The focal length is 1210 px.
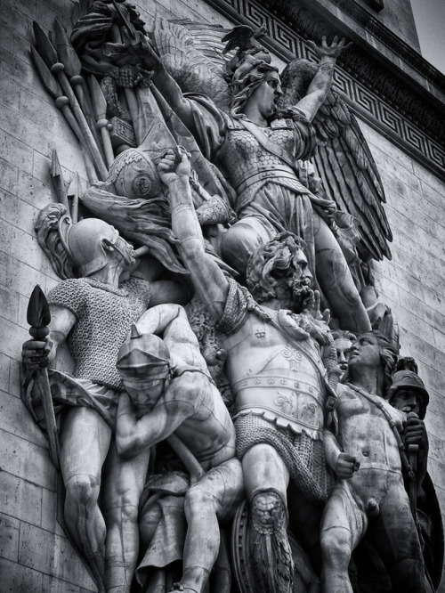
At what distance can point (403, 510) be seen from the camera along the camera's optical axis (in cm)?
938

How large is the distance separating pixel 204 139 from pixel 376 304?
7.77 ft

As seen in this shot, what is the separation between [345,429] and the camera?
31.7 feet

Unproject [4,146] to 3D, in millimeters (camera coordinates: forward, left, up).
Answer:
(9508, 1718, 1179)

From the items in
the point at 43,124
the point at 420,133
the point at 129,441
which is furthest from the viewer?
the point at 420,133

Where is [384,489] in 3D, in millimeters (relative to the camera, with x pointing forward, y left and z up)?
(9398, -1255, -1497)

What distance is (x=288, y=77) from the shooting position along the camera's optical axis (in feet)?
41.8

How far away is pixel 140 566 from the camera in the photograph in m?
7.91

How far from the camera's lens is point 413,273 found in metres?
13.5

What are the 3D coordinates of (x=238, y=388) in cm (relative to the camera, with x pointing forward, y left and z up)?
(925, -12, -70)

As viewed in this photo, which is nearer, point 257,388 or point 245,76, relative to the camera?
point 257,388

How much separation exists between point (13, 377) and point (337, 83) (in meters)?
7.57

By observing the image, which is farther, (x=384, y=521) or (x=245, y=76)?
(x=245, y=76)

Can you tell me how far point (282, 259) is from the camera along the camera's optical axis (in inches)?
385

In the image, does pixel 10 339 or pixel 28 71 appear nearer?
pixel 10 339

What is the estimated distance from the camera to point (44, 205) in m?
9.41

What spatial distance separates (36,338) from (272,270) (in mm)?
2483

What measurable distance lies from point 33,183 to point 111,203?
63 centimetres

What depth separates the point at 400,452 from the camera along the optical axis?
973 centimetres

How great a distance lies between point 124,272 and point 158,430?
161cm

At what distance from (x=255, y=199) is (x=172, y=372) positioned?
2.97 metres

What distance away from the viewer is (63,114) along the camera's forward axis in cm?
1027

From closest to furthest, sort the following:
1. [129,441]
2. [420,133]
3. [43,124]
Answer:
[129,441] < [43,124] < [420,133]
